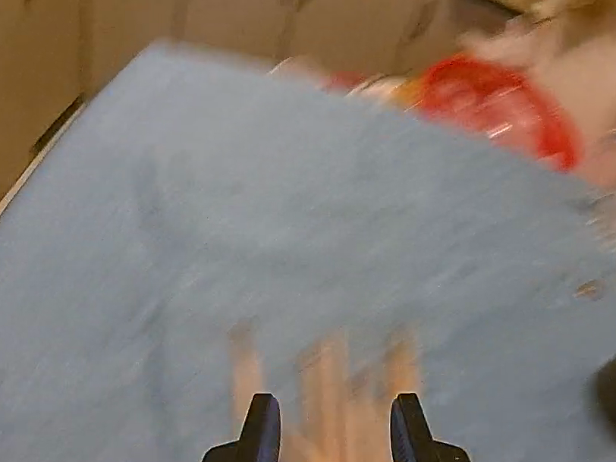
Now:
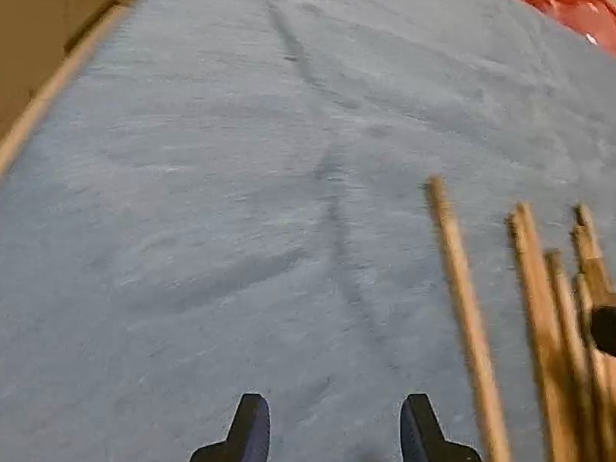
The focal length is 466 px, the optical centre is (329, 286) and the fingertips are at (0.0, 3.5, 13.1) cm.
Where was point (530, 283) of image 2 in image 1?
[319, 410]
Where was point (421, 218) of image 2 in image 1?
[224, 360]
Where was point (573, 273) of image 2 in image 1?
[380, 392]
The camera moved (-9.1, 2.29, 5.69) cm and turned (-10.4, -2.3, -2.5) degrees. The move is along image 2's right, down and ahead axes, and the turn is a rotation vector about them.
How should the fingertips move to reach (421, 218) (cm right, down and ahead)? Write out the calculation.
Same point in image 1: (224, 360)
Lens distortion: small
With the camera's turn undone = (224, 360) rotated by (10.4, 2.3, 2.5) degrees = (243, 270)
Disparity in x = 243 - 421 = -178 px
Pixels from centre = 243 - 329 = -86 px
Depth = (focal length · move right - pixels from centre · move ahead) / disparity = (466 · (-9.1) - (-86) · 5.69) / (-178) = (-4240.6 - (-489.34)) / (-178) = -3751.26 / (-178) = 21.1 cm
Right of the camera = (x - centre x) · depth / focal length = (421 - 329) · 21.1 / 466 = 4.2 cm
Down from the camera = (y - centre y) · depth / focal length = (218 - 286) · 21.1 / 466 = -3.1 cm
Offset = (right, down, depth) - fingertips = (4.2, -3.1, 21.1) - (0.0, 3.5, 13.1) = (4.2, -6.6, 8.0) cm
Between the fingers? no
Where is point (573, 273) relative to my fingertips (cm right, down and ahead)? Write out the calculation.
Same point in image 1: (380, 392)
Lens distortion: too large to triangulate
Depth by eye ≈ 22.3 cm
Right of the camera ≈ 12.9 cm
Down from the camera ≈ -0.7 cm
Offset = (right, down, depth) - fingertips = (12.9, -0.7, 22.3) - (0.0, 3.5, 13.1) = (12.9, -4.2, 9.2) cm
Between the fingers? no
